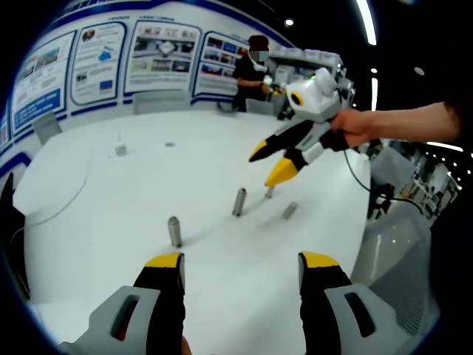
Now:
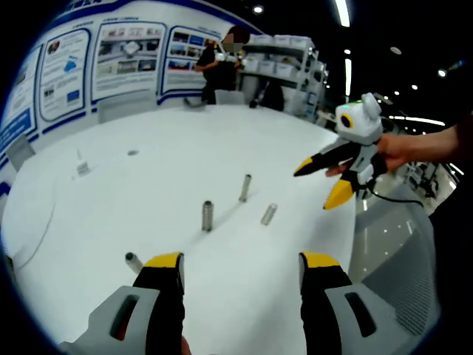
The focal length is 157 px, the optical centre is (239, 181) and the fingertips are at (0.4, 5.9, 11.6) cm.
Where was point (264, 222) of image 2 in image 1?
[285, 215]
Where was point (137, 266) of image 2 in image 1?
[177, 233]
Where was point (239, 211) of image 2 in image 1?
[264, 205]
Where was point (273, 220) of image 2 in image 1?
[293, 215]
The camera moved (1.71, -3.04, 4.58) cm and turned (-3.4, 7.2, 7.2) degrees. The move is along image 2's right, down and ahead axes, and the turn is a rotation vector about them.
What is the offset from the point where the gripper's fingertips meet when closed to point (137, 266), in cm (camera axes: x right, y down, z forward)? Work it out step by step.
Same point in image 1: (177, 233)
Lens distortion: too large to triangulate
Depth ≈ 12.5 cm
Right of the camera ≈ -11.0 cm
Down from the camera ≈ 9.3 cm
Offset = (right, down, depth) - fingertips = (-11.0, 9.3, 12.5) - (0.4, 5.9, 11.6) = (-11.4, 3.4, 0.9) cm
Would closing now pinch that exact spot? no
